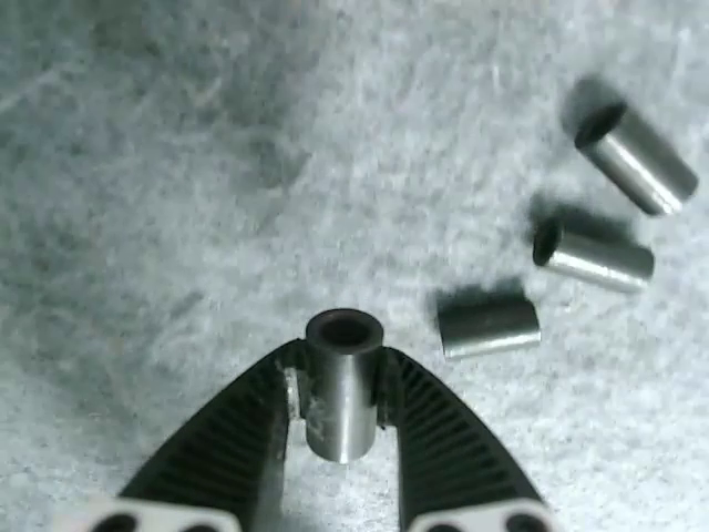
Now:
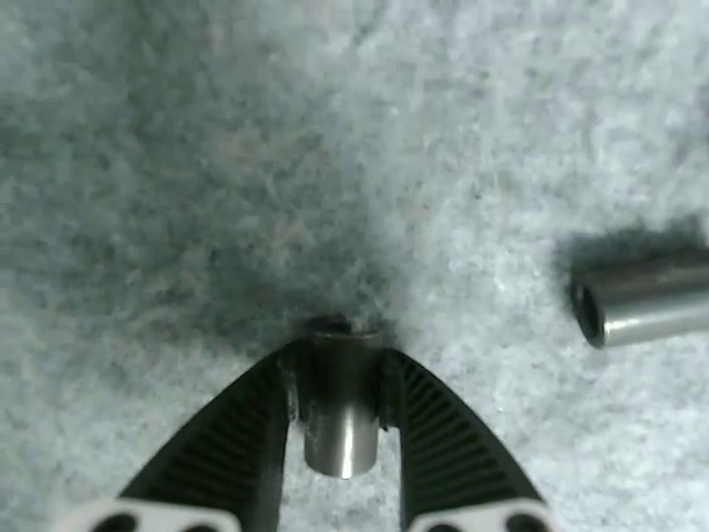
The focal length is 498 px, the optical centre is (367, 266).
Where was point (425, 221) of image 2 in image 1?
[342, 284]
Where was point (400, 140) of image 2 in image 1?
[322, 239]
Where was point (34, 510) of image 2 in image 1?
[122, 436]
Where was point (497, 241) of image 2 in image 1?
[388, 294]
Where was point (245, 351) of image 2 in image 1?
[237, 355]
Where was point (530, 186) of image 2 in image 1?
[407, 264]
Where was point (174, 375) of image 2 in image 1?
[196, 367]
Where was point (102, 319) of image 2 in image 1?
[148, 338]
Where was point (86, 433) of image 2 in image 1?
[148, 398]
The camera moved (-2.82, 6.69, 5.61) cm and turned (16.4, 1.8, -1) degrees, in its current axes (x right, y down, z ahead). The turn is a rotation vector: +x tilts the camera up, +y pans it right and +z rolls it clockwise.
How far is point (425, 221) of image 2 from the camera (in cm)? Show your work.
Match in image 1: (342, 284)
Lens distortion: small
Corrected for the turn = (342, 284) rotated by (-16.4, -1.8, 1) degrees = (323, 432)
Disparity in y = 432 - 221 = 211 px
Pixels from centre = 432 - 266 = 166 px
Depth = (focal length * move down - pixels from centre * move ahead) / disparity = (498 * 6.69 - 166 * 5.61) / 211 = (3331.62 - 931.26) / 211 = 2400.36 / 211 = 11.4 cm
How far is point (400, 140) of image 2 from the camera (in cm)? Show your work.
Match in image 1: (322, 239)
Lens distortion: small
Corrected for the turn = (322, 239) rotated by (-16.4, -1.8, 1) degrees = (304, 383)
Disparity in y = 383 - 140 = 243 px
Pixels from centre = 383 - 266 = 117 px
Depth = (focal length * move down - pixels from centre * move ahead) / disparity = (498 * 6.69 - 117 * 5.61) / 243 = (3331.62 - 656.37) / 243 = 2675.25 / 243 = 11.0 cm
